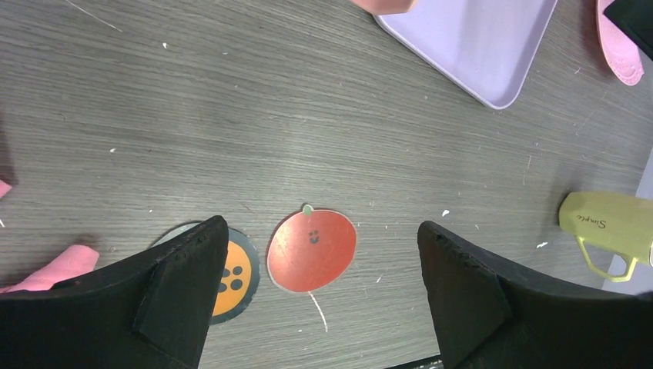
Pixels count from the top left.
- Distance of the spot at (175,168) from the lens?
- That's 0.225 m.
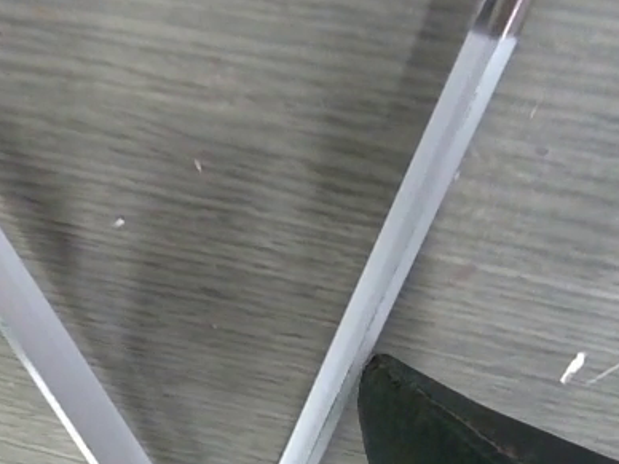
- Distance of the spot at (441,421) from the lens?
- That's 0.109 m.
